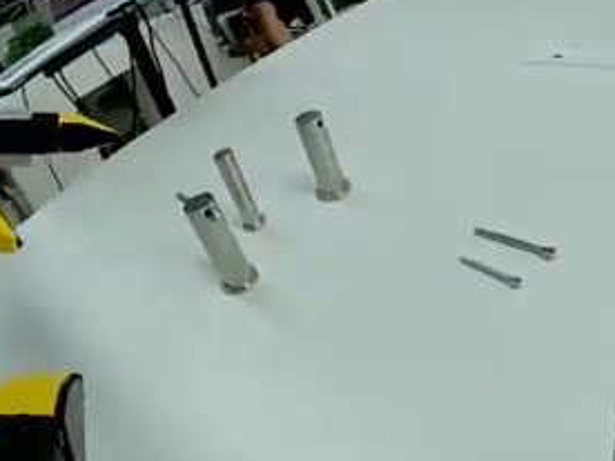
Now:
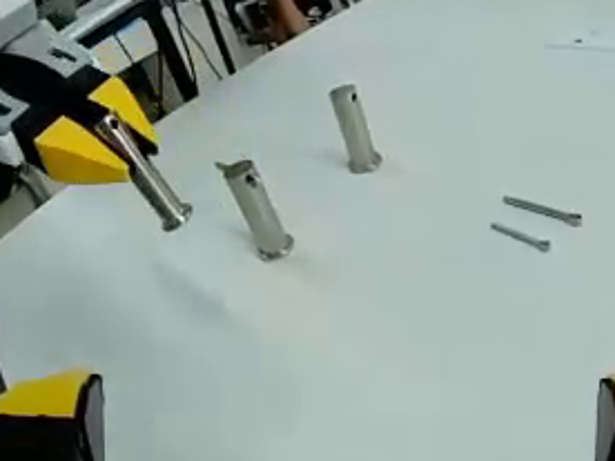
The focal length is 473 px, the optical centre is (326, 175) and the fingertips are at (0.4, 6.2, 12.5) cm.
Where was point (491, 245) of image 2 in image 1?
[461, 280]
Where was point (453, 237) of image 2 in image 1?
[422, 269]
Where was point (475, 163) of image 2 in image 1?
[447, 190]
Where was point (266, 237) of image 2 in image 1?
[229, 271]
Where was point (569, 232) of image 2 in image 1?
[541, 267]
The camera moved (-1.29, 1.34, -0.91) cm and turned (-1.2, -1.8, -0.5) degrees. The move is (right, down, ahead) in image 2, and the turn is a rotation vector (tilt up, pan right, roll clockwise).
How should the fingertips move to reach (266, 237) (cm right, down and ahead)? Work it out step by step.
Same point in image 1: (229, 271)
Lens distortion: too large to triangulate
Depth ≈ 29.6 cm
Right of the camera = (x − centre x) × depth / focal length = (266 − 326) × 29.6 / 473 = -3.8 cm
Down from the camera = (y − centre y) × depth / focal length = (237 − 175) × 29.6 / 473 = 3.9 cm
Offset = (right, down, depth) − fingertips = (-3.8, 3.9, 29.6) − (0.4, 6.2, 12.5) = (-4.2, -2.3, 17.1) cm
If I closed now, would that point be between the fingertips? no
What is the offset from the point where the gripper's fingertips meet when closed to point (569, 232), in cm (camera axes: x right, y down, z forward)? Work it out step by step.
Same point in image 1: (541, 267)
Lens distortion: too large to triangulate
Depth ≈ 23.8 cm
Right of the camera ≈ 13.5 cm
Down from the camera ≈ 3.2 cm
Offset = (right, down, depth) − fingertips = (13.5, 3.2, 23.8) − (0.4, 6.2, 12.5) = (13.1, -3.0, 11.3) cm
If I closed now, would that point be between the fingertips? no
